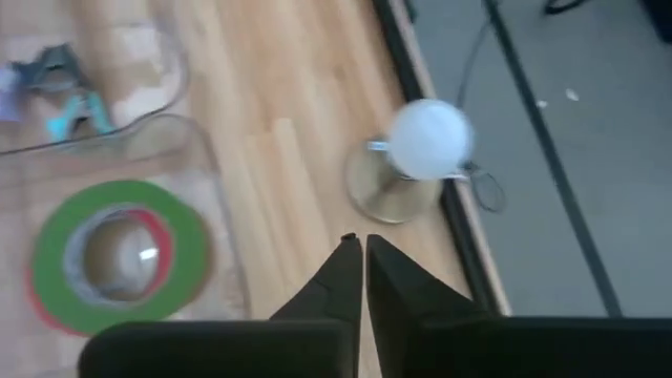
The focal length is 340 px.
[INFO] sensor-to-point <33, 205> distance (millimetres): 307
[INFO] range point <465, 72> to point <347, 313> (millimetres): 1553
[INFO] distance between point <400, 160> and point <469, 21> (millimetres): 1520
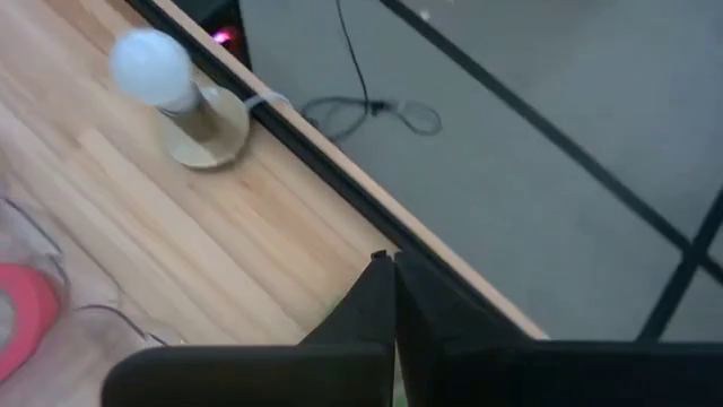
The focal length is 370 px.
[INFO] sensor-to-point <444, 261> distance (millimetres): 410
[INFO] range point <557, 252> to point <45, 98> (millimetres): 1432
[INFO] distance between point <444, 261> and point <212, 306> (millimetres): 251
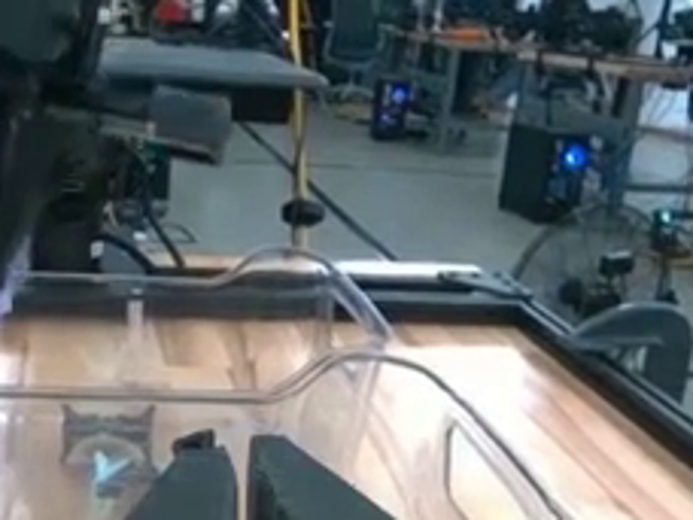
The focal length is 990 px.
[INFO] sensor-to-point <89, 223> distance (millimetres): 728
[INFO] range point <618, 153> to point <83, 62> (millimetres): 3658
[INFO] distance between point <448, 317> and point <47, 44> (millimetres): 515
